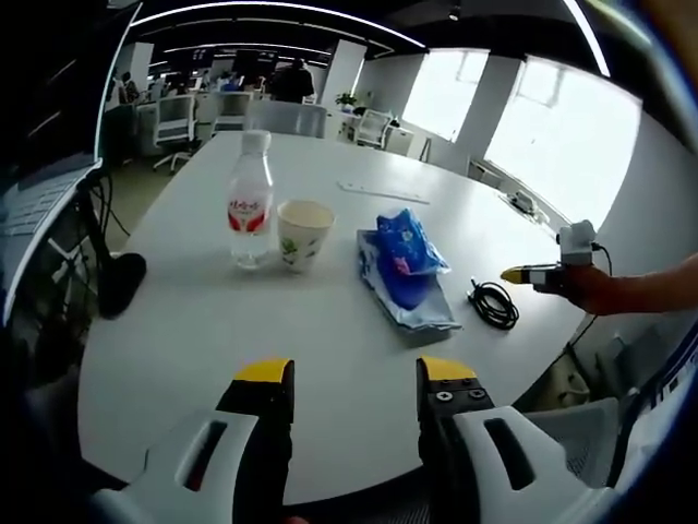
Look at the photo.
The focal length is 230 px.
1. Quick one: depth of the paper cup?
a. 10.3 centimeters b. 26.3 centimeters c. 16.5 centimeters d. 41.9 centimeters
b.
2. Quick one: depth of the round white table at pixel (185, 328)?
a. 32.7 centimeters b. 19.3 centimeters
b.
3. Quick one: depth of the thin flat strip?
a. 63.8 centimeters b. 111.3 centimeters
a.
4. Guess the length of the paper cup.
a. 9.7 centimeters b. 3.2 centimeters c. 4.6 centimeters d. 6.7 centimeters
a.
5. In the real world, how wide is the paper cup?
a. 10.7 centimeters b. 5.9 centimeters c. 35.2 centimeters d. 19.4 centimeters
b.
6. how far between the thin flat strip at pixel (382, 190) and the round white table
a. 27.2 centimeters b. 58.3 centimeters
b.
